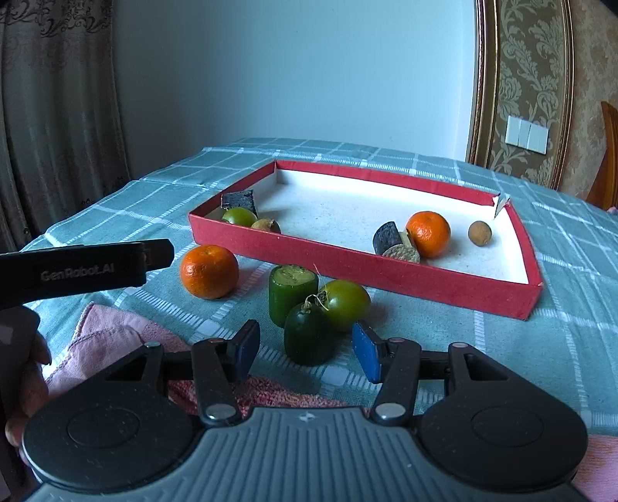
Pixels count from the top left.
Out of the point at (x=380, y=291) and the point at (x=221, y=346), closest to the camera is the point at (x=221, y=346).
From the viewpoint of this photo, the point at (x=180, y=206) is 35.8 cm away.
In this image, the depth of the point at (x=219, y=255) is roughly 20.4 cm.
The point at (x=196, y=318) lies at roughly 19.3 cm from the camera.
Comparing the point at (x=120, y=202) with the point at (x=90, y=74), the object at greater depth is the point at (x=90, y=74).
